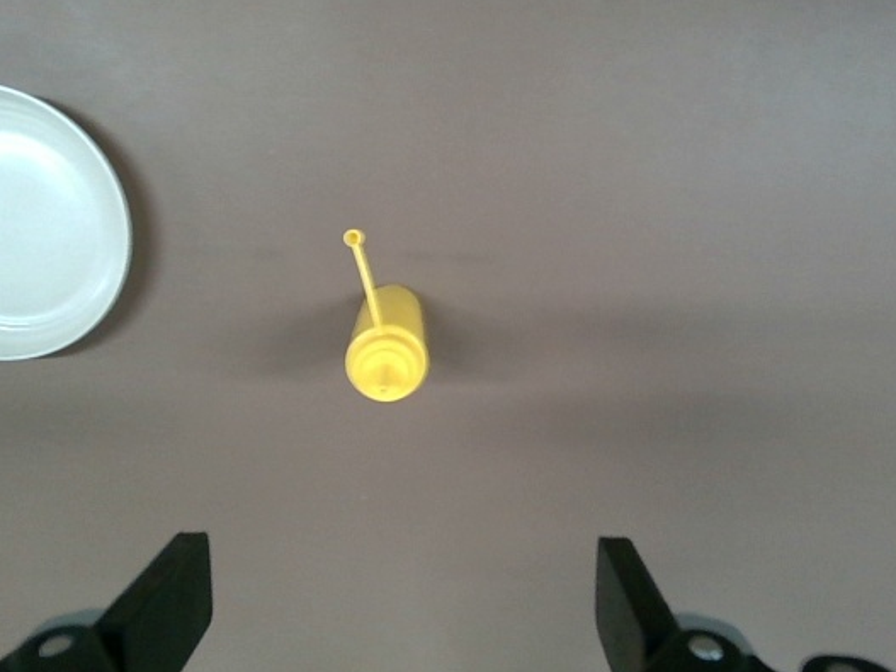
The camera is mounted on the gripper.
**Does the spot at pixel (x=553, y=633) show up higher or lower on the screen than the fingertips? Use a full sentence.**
In the picture, the spot at pixel (x=553, y=633) appears lower than the fingertips.

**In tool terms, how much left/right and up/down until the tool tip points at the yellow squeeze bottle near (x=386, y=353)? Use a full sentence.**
To point right at the yellow squeeze bottle near (x=386, y=353), I need to shift 2.5 cm to the left and 1.2 cm up.

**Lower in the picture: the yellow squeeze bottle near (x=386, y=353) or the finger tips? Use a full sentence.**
In the picture, the finger tips appear lower than the yellow squeeze bottle near (x=386, y=353).

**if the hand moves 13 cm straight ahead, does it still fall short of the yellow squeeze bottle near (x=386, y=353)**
yes

